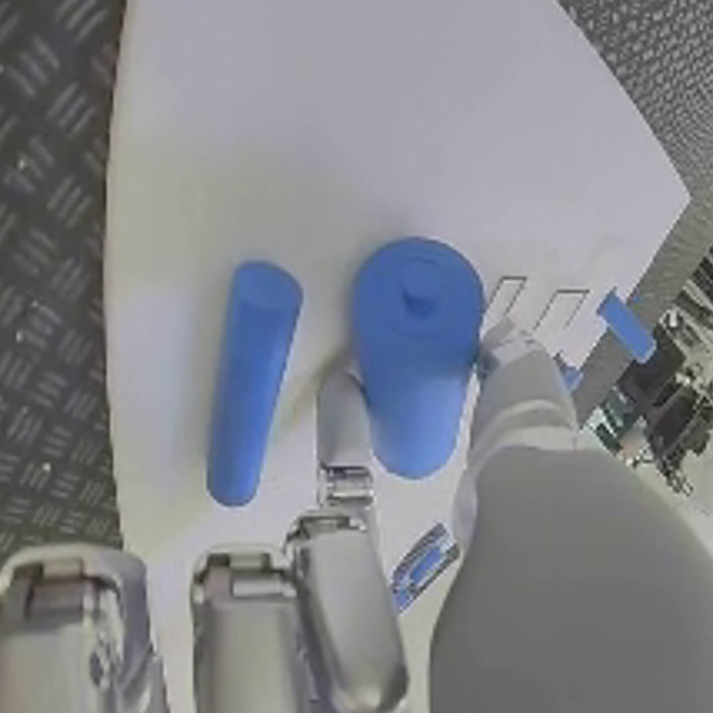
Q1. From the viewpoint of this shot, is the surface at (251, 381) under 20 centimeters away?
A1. Yes

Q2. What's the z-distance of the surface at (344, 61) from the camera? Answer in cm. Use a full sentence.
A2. From the lens, the surface at (344, 61) is about 9.0 centimeters away.

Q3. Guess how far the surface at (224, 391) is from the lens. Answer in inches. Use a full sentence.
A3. Seen from the camera, the surface at (224, 391) lies at a depth of 4.0 inches.

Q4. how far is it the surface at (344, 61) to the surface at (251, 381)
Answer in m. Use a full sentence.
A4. In the real scene, the surface at (344, 61) and the surface at (251, 381) are separated by 0.058 meters, point to point.

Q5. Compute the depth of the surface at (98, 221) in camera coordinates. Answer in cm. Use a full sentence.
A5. Measured from the camera, the surface at (98, 221) is 7.9 centimeters away.

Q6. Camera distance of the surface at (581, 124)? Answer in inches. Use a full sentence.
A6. The depth of the surface at (581, 124) is 5.9 inches.

